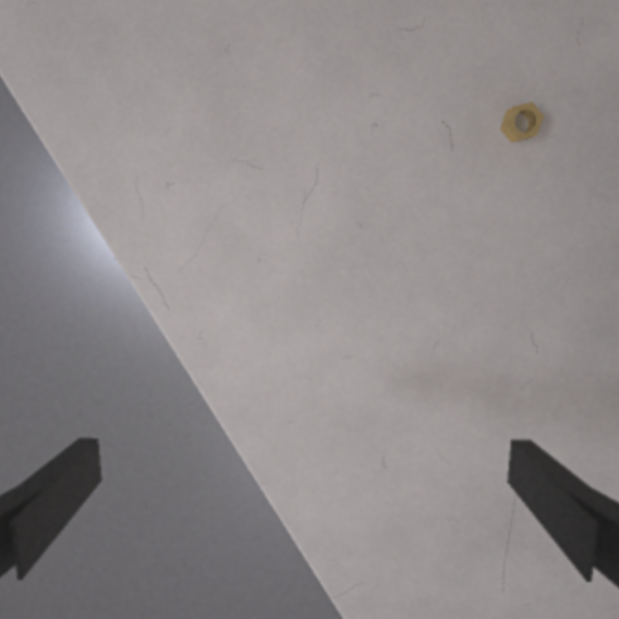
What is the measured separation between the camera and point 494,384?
0.205m

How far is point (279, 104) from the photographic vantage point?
18.4 centimetres

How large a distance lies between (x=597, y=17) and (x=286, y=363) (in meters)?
0.186

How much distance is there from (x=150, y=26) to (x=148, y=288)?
10.5 cm

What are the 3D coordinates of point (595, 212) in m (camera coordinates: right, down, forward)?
(0.119, -0.040, 0.192)

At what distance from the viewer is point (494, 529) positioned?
8.60 inches

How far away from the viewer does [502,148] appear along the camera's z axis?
18.7cm

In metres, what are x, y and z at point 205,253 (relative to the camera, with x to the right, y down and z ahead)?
(-0.045, -0.024, 0.195)

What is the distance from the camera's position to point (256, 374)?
205mm

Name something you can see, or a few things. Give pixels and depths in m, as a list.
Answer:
- nut [531, 116]: 0.182 m

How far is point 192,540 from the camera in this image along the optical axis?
1.133 metres

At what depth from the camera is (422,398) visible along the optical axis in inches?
8.14

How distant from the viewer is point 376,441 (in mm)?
210
